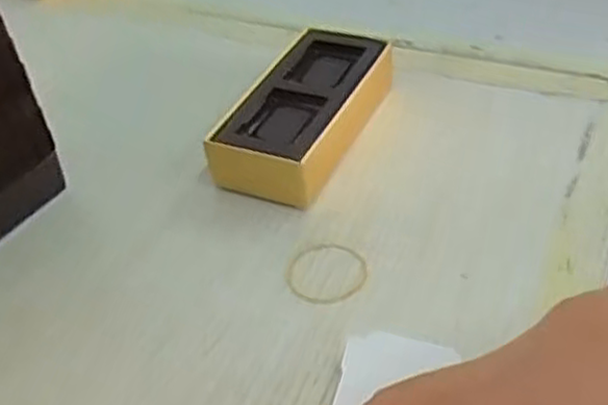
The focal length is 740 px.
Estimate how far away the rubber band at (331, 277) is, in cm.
32.9
